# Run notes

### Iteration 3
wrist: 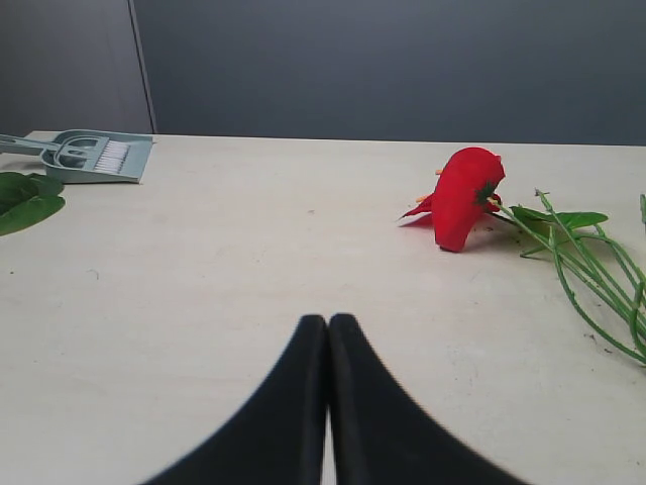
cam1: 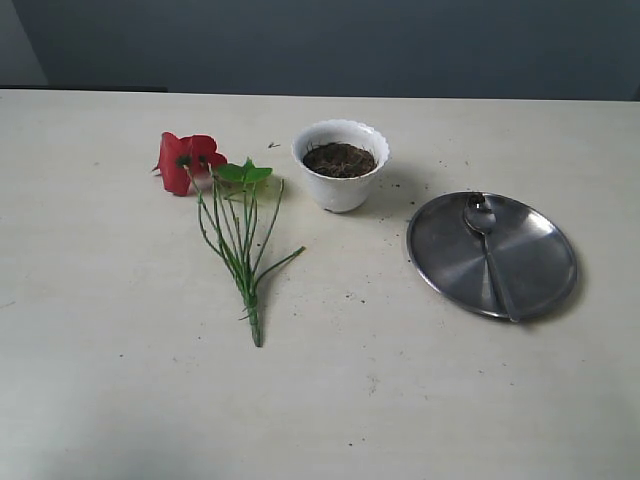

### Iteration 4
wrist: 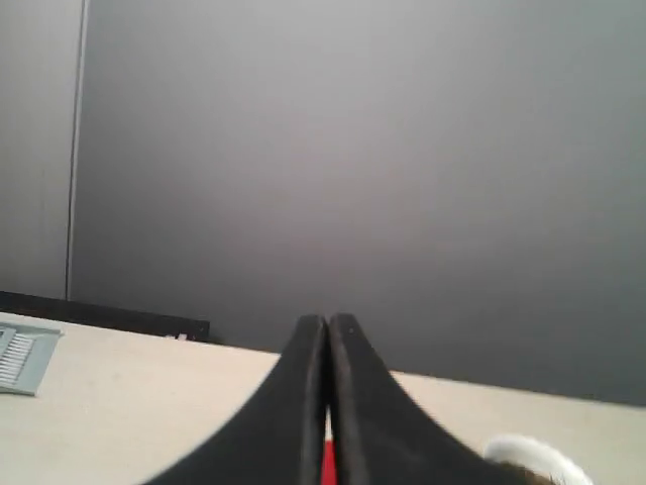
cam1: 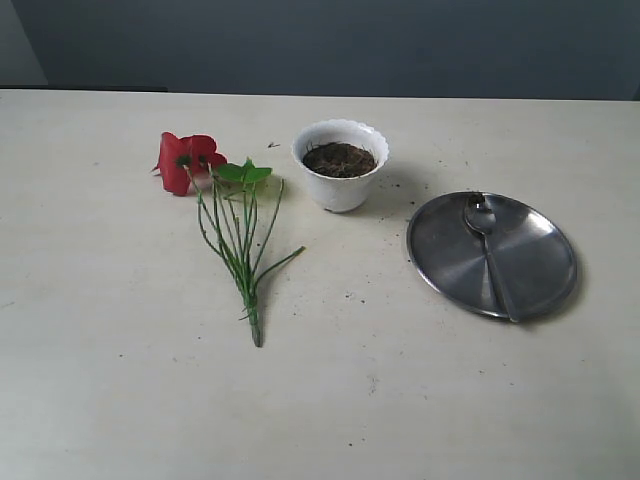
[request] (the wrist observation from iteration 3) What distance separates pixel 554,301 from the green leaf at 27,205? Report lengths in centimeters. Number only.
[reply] 51.1

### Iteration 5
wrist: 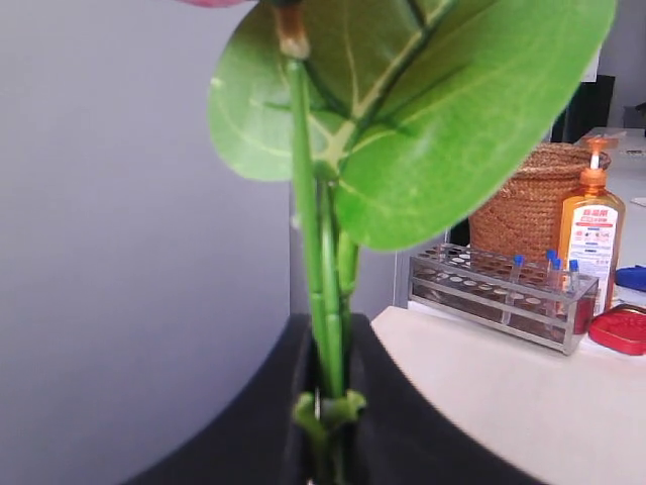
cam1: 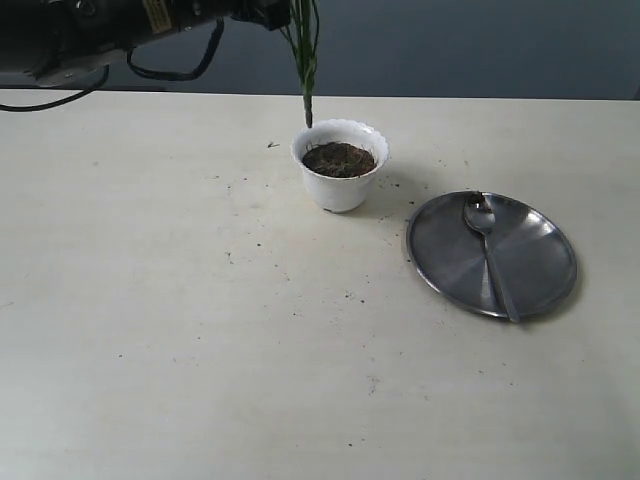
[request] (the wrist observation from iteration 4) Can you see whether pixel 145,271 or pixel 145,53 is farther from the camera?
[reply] pixel 145,271
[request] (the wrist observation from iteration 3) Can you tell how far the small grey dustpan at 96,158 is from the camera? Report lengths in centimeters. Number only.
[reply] 60.3
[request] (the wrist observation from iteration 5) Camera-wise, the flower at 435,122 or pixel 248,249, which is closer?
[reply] flower at 435,122
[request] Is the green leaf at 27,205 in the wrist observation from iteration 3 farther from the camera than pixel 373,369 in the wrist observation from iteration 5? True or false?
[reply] true
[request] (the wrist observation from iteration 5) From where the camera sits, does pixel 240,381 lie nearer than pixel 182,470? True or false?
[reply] false
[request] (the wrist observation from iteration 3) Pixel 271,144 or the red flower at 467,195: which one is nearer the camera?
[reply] red flower at 467,195
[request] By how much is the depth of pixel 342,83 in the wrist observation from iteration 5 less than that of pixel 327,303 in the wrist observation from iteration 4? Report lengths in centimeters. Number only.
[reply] 95.9
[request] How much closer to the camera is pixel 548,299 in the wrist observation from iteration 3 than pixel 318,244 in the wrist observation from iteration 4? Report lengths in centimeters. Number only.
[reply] 60.5
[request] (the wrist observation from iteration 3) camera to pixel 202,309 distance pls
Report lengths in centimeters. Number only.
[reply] 39.7
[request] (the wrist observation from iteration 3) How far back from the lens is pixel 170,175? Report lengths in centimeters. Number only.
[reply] 59.5
